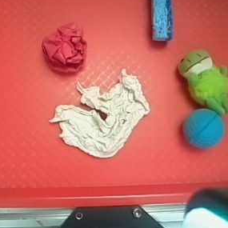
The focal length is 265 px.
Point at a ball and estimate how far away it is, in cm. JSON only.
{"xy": [203, 127], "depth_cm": 26.0}
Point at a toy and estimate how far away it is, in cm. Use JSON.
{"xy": [206, 80], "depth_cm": 27.0}
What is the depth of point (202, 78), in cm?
27.2
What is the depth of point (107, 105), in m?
0.286
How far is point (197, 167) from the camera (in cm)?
29.2
